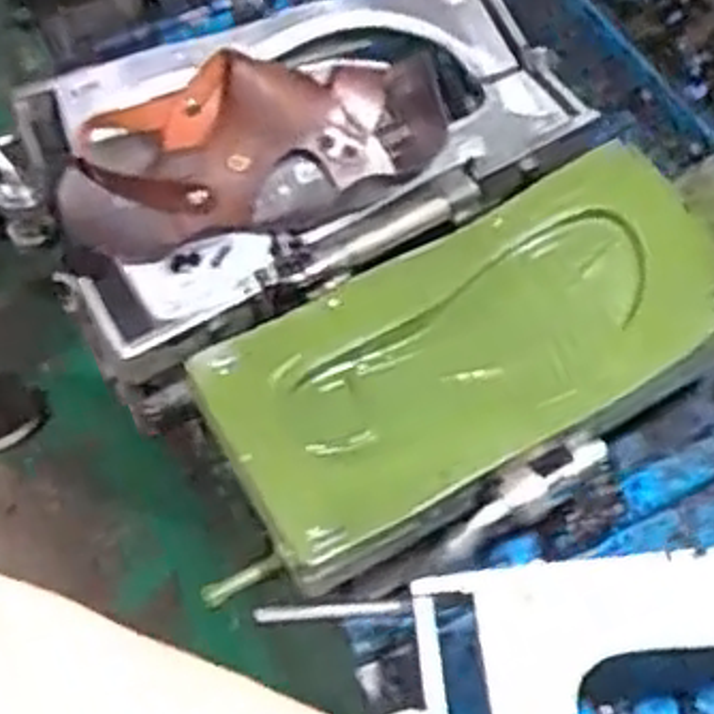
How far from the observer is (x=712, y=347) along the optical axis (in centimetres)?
84.1

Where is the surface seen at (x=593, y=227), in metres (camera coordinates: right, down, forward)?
(0.174, -0.096, 0.875)

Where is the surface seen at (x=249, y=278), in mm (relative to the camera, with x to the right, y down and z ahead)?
(-79, -58, 867)

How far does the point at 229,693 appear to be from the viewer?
464 millimetres

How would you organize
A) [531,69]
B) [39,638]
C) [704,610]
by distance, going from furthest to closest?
[531,69] → [704,610] → [39,638]

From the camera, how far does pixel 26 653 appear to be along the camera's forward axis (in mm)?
418

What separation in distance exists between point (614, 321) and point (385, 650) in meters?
0.29

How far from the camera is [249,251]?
0.87 meters

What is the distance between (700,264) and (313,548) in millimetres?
337

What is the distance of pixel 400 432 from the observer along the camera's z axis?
844 mm

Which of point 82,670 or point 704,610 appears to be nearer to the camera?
point 82,670

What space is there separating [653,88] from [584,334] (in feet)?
1.42

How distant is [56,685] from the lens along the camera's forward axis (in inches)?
16.59

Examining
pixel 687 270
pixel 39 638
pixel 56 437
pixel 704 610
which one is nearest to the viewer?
pixel 39 638

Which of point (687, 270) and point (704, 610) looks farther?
point (687, 270)

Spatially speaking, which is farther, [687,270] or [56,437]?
[56,437]

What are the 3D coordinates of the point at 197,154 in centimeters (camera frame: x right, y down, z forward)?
(-12.1, -15.4, 89.2)

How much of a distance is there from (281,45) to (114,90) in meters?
0.15

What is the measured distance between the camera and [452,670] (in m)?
0.86

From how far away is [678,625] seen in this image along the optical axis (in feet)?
2.40

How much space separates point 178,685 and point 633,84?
2.928 feet

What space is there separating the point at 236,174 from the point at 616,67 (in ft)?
1.61

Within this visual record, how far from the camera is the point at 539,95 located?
3.155 feet
